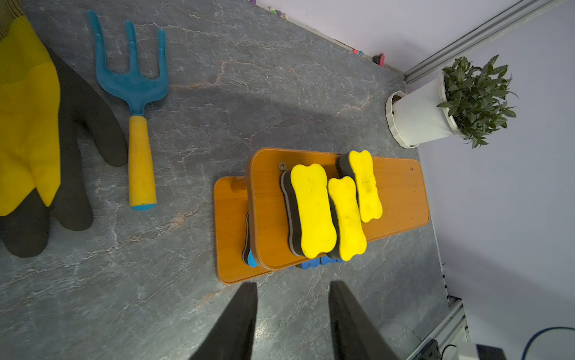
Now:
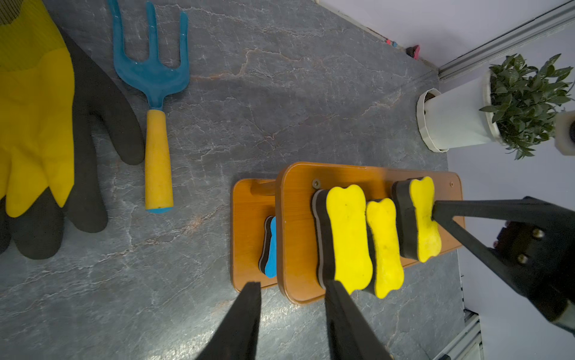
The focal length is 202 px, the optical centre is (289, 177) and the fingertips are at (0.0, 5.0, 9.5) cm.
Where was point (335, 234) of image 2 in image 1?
[300, 204]
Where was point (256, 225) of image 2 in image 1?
[237, 219]
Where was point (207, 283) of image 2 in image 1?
[193, 276]
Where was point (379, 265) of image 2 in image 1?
[342, 232]
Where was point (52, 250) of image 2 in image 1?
[38, 248]
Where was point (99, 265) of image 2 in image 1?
[85, 262]
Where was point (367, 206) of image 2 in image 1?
[329, 181]
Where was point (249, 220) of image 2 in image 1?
[230, 215]
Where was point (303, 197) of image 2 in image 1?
[272, 178]
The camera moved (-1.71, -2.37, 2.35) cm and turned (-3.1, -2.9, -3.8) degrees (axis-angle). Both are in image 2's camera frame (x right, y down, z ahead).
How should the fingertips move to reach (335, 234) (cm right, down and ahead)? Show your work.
In image 1: (300, 204)
Lens distortion: small
Without the rotation = (300, 204) rotated by (3.1, 2.9, 3.8) degrees = (309, 194)
Disparity in y = 194 - 234 = -40 px
Pixels from centre = 194 - 177 = 17 px
Depth = (focal length * move down - pixels from centre * move ahead) / disparity = (202 * (-2.37) - 17 * 2.35) / (-40) = (-478.74 - 39.95) / (-40) = -518.69 / (-40) = 13.0 cm
Right of the camera ~ 2.9 cm
Down from the camera ~ 3.4 cm
From the fingertips = (right, down, depth) - fingertips = (2.9, 3.4, 13.0) - (0.0, 5.0, 9.5) = (2.9, -1.6, 3.5) cm
Would closing now pinch that exact spot? no
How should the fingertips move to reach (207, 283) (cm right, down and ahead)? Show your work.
In image 1: (193, 276)
Lens distortion: small
Without the rotation = (193, 276) rotated by (3.1, 2.9, 3.8) degrees = (202, 255)
Disparity in y = 255 - 283 = -28 px
Pixels from centre = 255 - 177 = 78 px
Depth = (focal length * move down - pixels from centre * move ahead) / disparity = (202 * (-2.37) - 78 * 2.35) / (-28) = (-478.74 - 183.3) / (-28) = -662.04 / (-28) = 23.6 cm
Right of the camera ~ -9.6 cm
Down from the camera ~ 11.6 cm
From the fingertips = (right, down, depth) - fingertips = (-9.6, 11.6, 23.6) - (0.0, 5.0, 9.5) = (-9.6, 6.6, 14.1) cm
Would closing now pinch that exact spot? no
